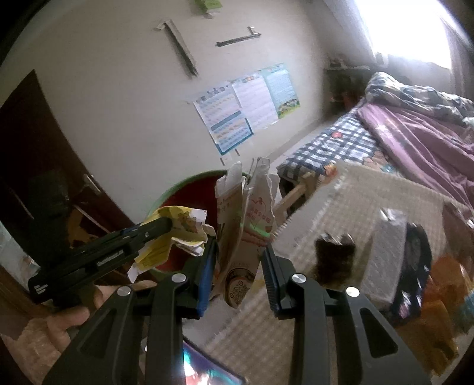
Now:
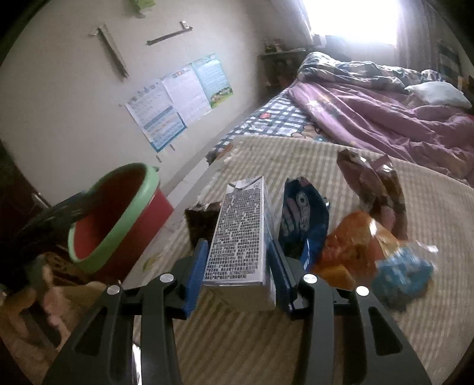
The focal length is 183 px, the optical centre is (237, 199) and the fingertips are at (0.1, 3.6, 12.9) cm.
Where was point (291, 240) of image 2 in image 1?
[403, 276]
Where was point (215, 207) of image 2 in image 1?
[347, 240]
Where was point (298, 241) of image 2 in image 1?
[409, 278]
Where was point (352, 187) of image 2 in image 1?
[446, 234]
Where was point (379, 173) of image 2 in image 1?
[468, 227]
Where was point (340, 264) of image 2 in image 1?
[439, 299]
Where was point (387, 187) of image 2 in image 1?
[470, 238]
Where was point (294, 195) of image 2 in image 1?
[411, 239]
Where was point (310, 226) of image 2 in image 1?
[418, 267]
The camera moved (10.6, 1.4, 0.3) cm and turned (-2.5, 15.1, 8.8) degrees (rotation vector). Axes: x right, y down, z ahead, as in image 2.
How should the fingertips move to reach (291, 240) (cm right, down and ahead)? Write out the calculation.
Match in image 1: (403, 276)
Lens distortion: too large to triangulate
Estimated depth ≈ 16.4 cm
Right of the camera ≈ 5.0 cm
Down from the camera ≈ 3.8 cm
From the fingertips = (right, down, depth) - fingertips = (5.0, 3.8, 16.4) - (0.1, 3.6, 12.9) = (4.9, 0.2, 3.5) cm
Between the fingers? no
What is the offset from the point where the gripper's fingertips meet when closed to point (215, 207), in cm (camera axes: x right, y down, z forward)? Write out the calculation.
Match in image 1: (347, 240)
Lens distortion: too large to triangulate
Estimated depth ≈ 20.8 cm
Right of the camera = (x - centre x) × depth / focal length = (215 - 237) × 20.8 / 183 = -2.5 cm
Down from the camera = (y - centre y) × depth / focal length = (207 - 199) × 20.8 / 183 = 0.9 cm
From the fingertips = (right, down, depth) - fingertips = (-2.5, 0.9, 20.8) - (0.1, 3.6, 12.9) = (-2.6, -2.7, 7.9) cm
Between the fingers? no
